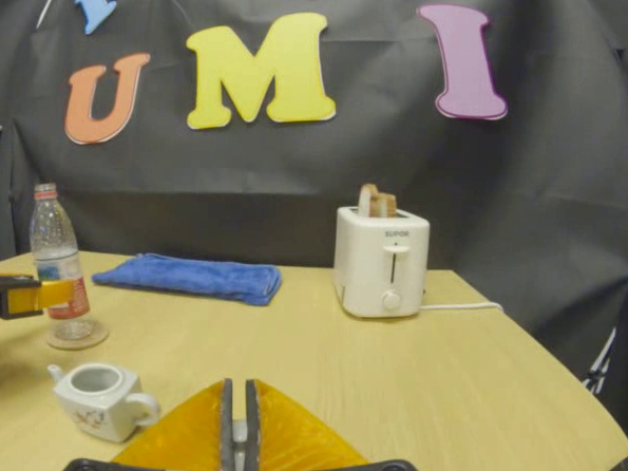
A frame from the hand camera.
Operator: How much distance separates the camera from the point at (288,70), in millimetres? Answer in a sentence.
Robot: The distance from the camera to the point at (288,70) is 632 millimetres.
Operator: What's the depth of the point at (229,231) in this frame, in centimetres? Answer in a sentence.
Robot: The range from the camera to the point at (229,231) is 72.1 centimetres.
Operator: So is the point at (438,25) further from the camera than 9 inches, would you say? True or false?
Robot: True.
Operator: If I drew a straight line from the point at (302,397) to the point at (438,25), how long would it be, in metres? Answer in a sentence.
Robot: The segment joining the point at (302,397) and the point at (438,25) has a length of 0.728 metres.
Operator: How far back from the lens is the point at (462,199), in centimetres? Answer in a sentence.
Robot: The distance between the lens and the point at (462,199) is 63.5 centimetres.
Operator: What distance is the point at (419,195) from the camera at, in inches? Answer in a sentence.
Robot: From where the picture was taken, the point at (419,195) is about 25.3 inches away.
